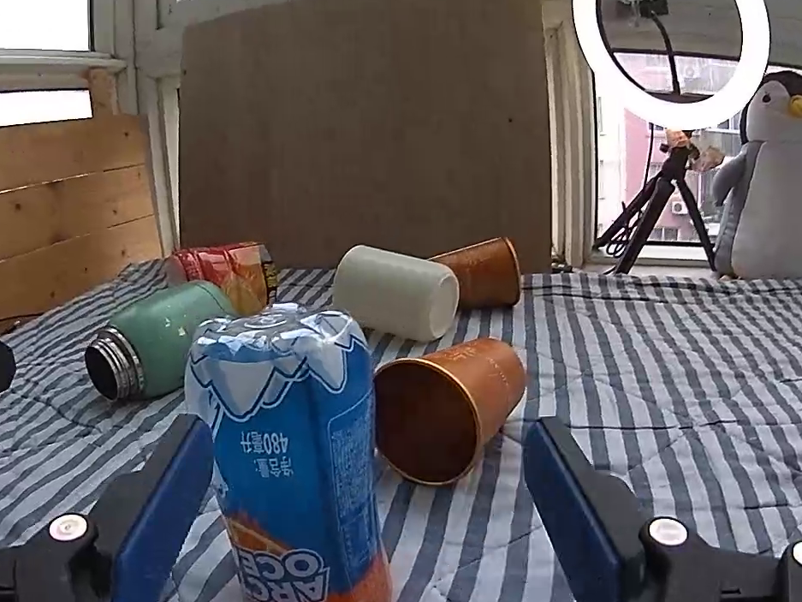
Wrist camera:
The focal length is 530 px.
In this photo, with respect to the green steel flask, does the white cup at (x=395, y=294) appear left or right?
Right.
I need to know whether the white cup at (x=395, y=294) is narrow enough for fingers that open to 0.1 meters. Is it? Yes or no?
Yes.
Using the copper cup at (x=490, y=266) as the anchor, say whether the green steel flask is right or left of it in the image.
Left.
